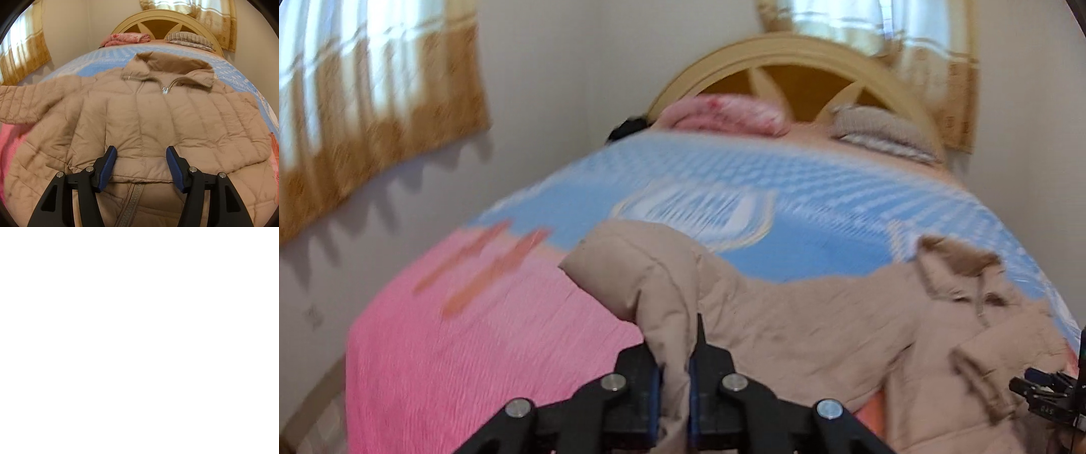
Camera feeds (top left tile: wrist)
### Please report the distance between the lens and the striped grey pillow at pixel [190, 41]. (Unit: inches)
36.4 inches, roughly.

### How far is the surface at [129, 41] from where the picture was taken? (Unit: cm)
The depth is 98.4 centimeters.

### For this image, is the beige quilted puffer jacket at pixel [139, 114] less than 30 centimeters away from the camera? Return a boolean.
true

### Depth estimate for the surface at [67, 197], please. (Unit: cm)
The surface at [67, 197] sits about 4.7 centimeters away.

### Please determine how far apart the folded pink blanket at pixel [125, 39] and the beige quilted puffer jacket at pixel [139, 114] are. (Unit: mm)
Best guess: 1235 millimeters.

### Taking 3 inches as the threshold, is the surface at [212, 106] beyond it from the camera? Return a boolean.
true

